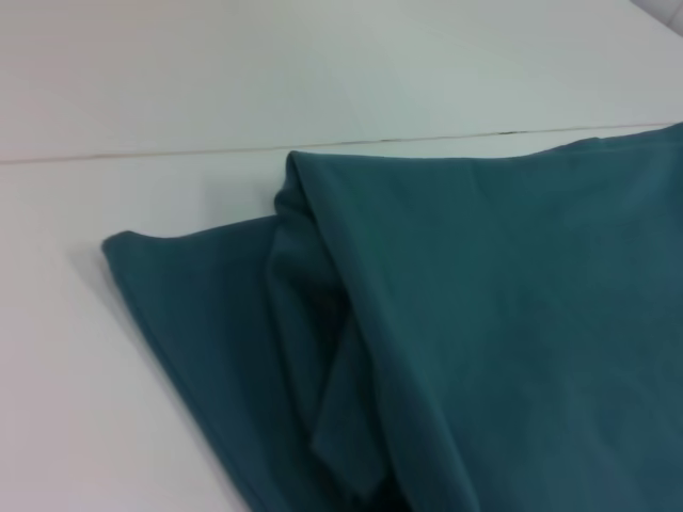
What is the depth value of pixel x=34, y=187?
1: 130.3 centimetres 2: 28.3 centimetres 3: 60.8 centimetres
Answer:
2: 28.3 centimetres
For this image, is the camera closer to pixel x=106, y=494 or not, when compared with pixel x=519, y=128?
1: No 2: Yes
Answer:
2: Yes
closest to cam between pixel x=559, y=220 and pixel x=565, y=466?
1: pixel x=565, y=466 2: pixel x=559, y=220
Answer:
1: pixel x=565, y=466
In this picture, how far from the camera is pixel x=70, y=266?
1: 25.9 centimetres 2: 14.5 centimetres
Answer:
1: 25.9 centimetres
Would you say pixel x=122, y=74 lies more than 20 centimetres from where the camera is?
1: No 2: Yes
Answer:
2: Yes
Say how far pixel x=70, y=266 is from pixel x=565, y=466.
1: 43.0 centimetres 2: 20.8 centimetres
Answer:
2: 20.8 centimetres
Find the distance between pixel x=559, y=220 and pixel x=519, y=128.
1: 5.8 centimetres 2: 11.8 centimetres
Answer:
2: 11.8 centimetres
